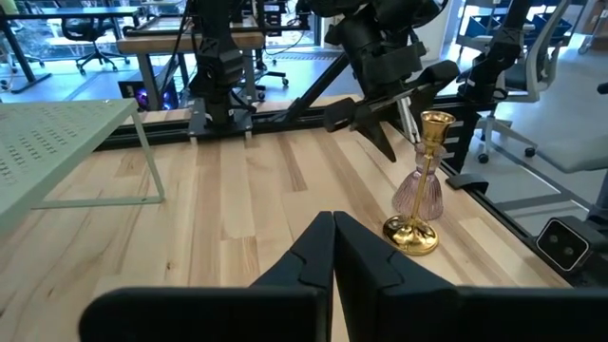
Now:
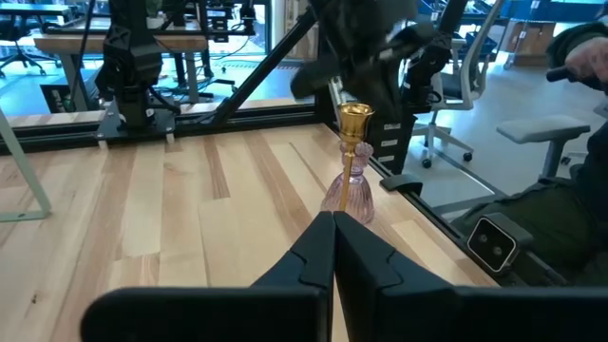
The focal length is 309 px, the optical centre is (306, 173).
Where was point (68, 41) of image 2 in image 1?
[145, 42]
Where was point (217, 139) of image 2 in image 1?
[289, 136]
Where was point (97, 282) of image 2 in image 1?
[211, 256]
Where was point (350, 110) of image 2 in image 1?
[431, 118]
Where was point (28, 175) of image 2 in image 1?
[151, 166]
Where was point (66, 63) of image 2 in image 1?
[142, 62]
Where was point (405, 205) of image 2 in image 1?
[471, 203]
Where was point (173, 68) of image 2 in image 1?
hidden
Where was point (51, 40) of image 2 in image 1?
[131, 42]
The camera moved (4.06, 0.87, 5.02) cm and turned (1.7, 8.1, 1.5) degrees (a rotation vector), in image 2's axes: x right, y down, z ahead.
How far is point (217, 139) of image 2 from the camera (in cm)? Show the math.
Same point in image 1: (289, 136)
Lens distortion: small
With the camera's turn undone = (289, 136) rotated by (-1.7, -8.1, -1.5) degrees = (244, 146)
Disparity in x = 244 − 217 = 27 px
Pixels from centre = 244 − 306 = -62 px
Depth = (focal length × move right − pixels from centre × move ahead) / disparity = (309 × 4.06 − (-62) × 5.02) / 27 = (1254.54 − (-311.24)) / 27 = 1565.78 / 27 = 58.0 cm
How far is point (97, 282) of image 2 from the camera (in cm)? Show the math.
Same point in image 1: (211, 256)
Lens distortion: small
With the camera's turn undone = (211, 256) rotated by (-1.7, -8.1, -1.5) degrees = (162, 274)
Disparity in x = 162 − 97 = 65 px
Pixels from centre = 162 − 306 = -144 px
Depth = (focal length × move right − pixels from centre × move ahead) / disparity = (309 × 4.06 − (-144) × 5.02) / 65 = (1254.54 − (-722.88)) / 65 = 1977.42 / 65 = 30.4 cm
